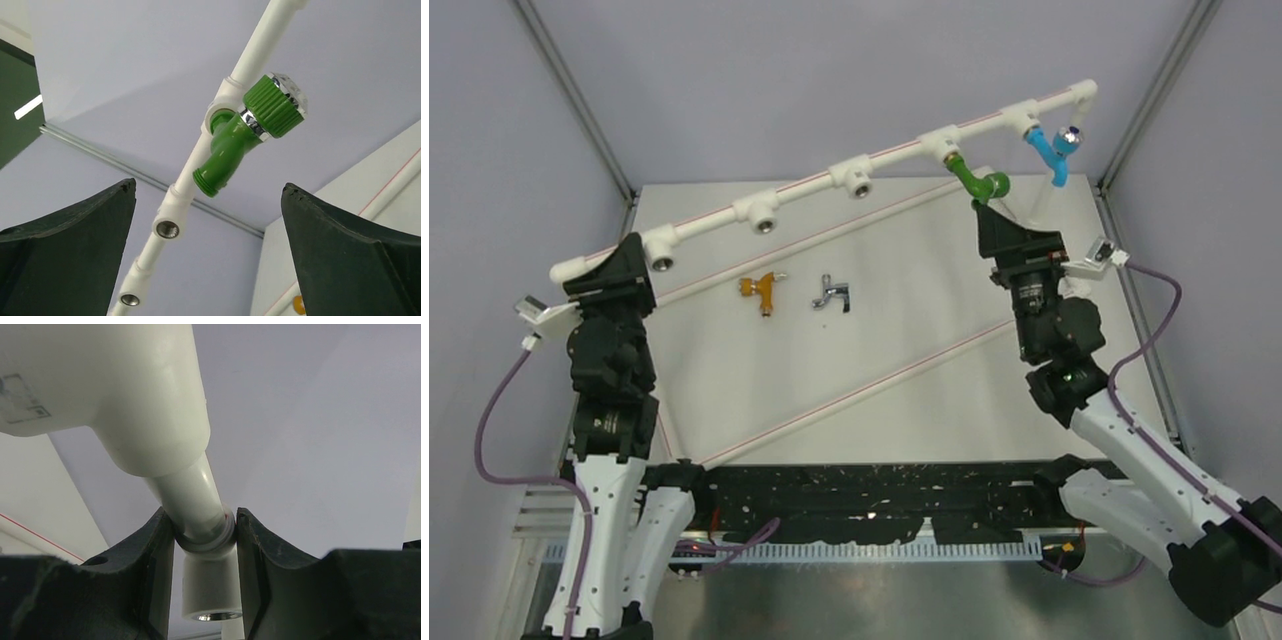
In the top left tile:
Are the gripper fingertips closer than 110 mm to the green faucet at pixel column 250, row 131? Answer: yes
